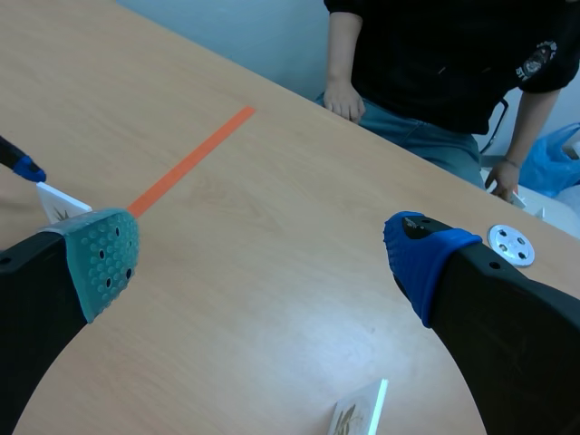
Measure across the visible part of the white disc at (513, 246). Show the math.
Real span ≈ 7.9 cm
Edges: (491, 228), (532, 261)
Span in the image = √((532 - 491)² + (261 - 228)²) = 53 px
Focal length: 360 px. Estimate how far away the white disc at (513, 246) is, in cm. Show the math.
Depth = focal length × real span / span in the image = 360 × 7.9 / 53 = 53.7 cm
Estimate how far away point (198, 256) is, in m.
0.415
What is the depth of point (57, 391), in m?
0.304
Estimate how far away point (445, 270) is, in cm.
9.5
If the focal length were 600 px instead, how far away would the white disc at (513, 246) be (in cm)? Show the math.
Depth = focal length × real span / span in the image = 600 × 7.9 / 53 = 89.4 cm
